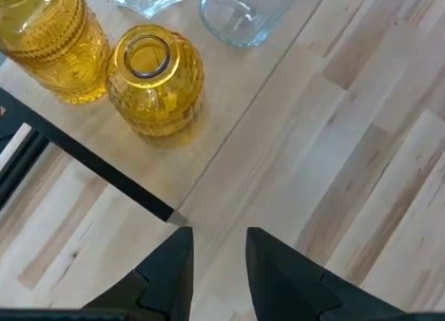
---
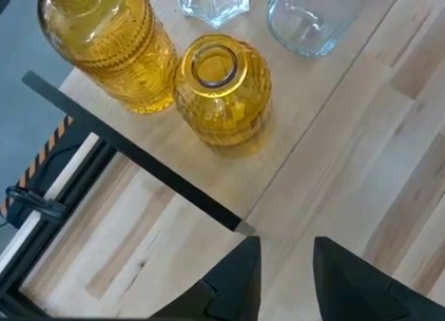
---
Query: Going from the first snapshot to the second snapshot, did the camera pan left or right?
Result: left
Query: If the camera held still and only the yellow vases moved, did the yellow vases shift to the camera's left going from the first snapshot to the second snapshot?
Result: no
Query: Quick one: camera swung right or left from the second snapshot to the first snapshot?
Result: right
